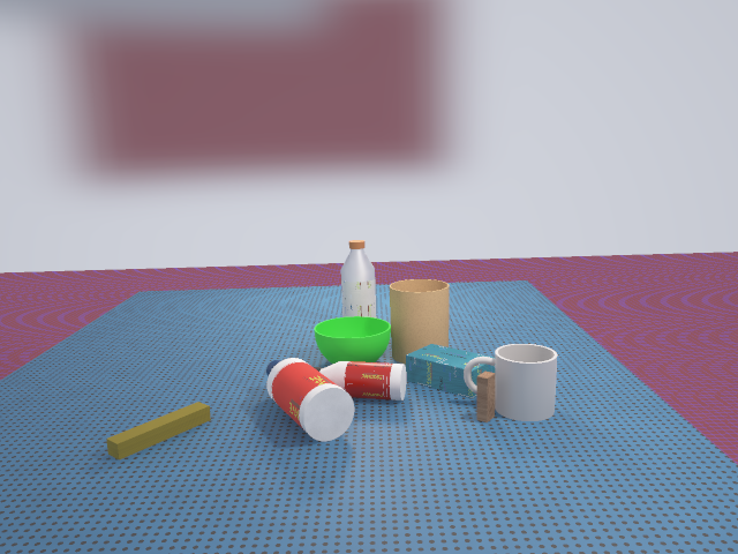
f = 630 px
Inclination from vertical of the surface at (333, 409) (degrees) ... 0
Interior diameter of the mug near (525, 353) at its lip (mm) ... 73
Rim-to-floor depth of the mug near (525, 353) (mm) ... 75
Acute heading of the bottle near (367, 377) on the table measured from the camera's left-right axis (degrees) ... 13
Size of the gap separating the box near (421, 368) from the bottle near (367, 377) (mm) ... 36
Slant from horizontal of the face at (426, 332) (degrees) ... 89
